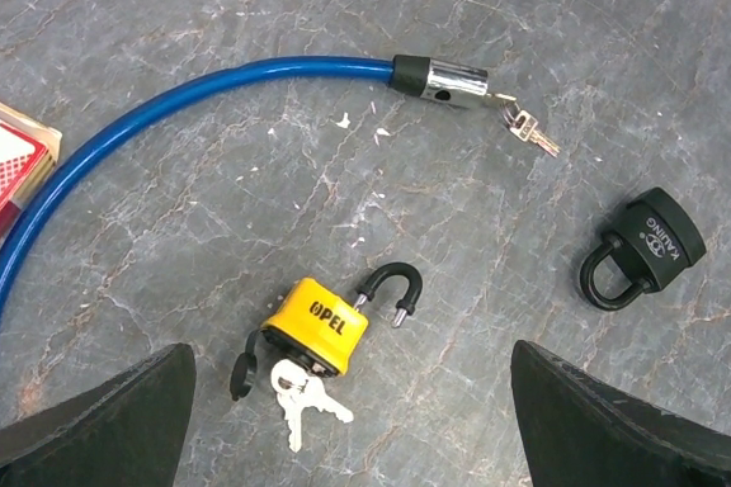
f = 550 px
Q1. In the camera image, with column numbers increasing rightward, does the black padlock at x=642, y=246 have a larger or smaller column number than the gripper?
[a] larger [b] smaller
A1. a

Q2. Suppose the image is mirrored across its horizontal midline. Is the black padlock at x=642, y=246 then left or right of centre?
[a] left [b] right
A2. b

